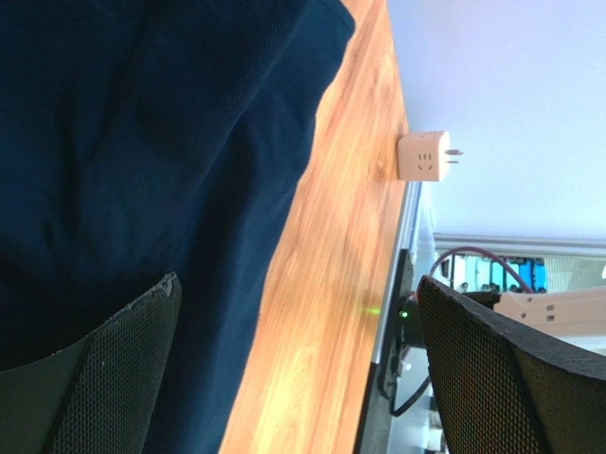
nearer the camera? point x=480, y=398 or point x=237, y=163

Point x=480, y=398.

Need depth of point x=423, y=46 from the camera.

About 557 millimetres.

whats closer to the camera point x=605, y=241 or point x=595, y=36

Point x=595, y=36.

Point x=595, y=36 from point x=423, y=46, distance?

About 199 millimetres.

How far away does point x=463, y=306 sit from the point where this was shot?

About 109 millimetres.

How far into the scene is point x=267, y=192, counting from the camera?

About 193 millimetres.

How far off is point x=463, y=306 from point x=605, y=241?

About 803 millimetres.

